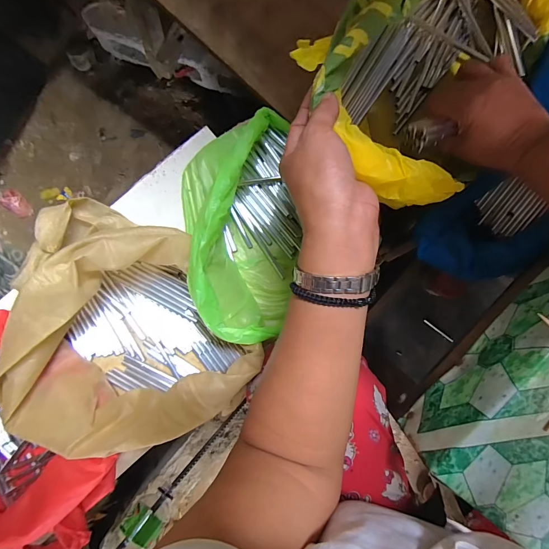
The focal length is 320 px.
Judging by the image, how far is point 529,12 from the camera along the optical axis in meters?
0.357

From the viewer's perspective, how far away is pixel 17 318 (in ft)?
1.072

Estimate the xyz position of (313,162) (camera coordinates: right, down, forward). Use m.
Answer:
(0.028, -0.076, 0.226)

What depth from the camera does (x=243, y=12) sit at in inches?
15.50

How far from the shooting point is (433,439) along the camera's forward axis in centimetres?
29.5

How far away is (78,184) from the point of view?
828 mm

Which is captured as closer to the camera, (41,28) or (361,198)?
(361,198)

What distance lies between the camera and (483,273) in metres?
0.368

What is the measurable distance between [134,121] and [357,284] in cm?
72.0

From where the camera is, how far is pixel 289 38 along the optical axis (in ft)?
1.286

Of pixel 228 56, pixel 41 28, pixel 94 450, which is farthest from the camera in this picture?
pixel 41 28

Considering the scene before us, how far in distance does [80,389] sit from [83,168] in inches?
25.30

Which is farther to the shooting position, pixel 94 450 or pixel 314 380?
pixel 94 450

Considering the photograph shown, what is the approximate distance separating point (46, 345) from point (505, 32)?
597mm

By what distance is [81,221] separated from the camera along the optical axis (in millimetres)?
374

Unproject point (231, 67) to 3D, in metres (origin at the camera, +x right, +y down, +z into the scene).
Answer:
(-0.048, -0.240, 0.400)

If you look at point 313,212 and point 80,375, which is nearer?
point 313,212

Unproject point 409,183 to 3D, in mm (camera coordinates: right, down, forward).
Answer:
(125, -81, 292)

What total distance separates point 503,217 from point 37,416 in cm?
58.4

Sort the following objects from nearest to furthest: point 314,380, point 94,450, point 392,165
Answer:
1. point 314,380
2. point 392,165
3. point 94,450

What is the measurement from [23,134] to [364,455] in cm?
98.1

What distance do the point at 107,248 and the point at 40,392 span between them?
175 millimetres

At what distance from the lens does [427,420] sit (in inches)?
12.65
